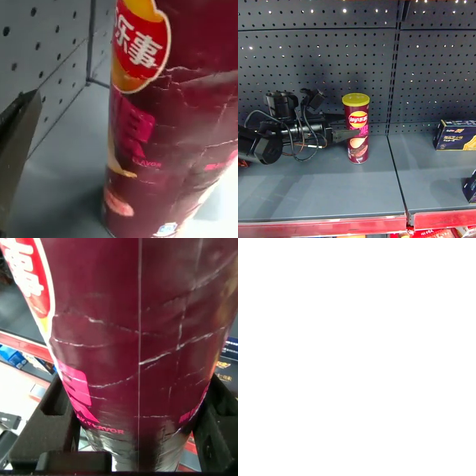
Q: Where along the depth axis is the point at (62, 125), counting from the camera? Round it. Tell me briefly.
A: Maybe 25 cm.
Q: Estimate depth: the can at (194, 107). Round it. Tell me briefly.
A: 9 cm or so.
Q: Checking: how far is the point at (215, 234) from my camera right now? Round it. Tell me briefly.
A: 21 cm or so.
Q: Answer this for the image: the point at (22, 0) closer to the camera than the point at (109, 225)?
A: yes
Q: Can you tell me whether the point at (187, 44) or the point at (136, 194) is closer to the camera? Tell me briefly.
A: The point at (187, 44) is in front.
